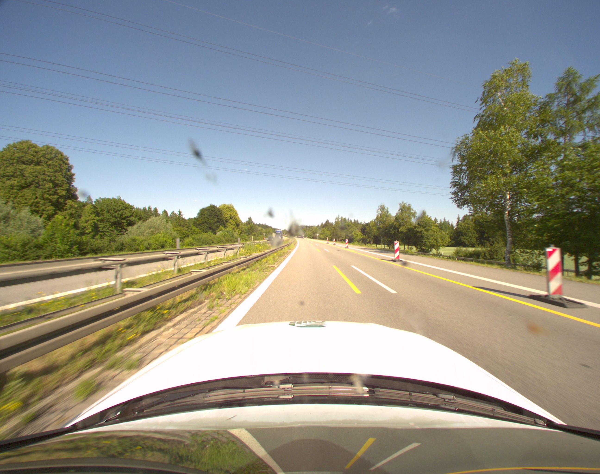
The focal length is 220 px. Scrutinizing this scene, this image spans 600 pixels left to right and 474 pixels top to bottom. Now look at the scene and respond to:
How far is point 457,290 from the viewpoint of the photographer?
240 inches

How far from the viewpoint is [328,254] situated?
2028cm

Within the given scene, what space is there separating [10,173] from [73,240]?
202 feet

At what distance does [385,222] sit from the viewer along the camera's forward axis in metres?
78.8

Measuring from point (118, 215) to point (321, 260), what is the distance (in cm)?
8502

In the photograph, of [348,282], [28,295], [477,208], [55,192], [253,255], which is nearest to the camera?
[28,295]

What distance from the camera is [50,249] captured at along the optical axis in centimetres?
1551

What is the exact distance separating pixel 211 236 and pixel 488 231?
40026 mm

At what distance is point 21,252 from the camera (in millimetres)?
13822

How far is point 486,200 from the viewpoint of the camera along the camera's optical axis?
45.0 feet

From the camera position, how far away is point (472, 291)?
5982mm

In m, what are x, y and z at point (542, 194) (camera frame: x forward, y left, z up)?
(10.55, -11.21, 1.89)

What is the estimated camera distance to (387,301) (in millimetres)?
5291

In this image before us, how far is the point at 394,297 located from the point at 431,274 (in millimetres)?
4174

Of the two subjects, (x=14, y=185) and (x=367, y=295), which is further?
(x=14, y=185)

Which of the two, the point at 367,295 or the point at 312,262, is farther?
the point at 312,262

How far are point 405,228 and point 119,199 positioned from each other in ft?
309

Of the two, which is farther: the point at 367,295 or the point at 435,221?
the point at 435,221

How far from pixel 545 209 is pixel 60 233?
29.8 m

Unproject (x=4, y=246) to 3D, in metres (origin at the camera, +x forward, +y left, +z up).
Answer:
(13.21, 17.60, -0.65)

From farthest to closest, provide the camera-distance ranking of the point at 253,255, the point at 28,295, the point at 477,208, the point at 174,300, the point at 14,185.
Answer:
the point at 14,185 → the point at 477,208 → the point at 253,255 → the point at 28,295 → the point at 174,300

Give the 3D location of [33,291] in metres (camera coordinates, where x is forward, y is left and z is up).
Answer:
(5.20, 6.26, -1.26)

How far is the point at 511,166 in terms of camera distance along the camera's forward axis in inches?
512
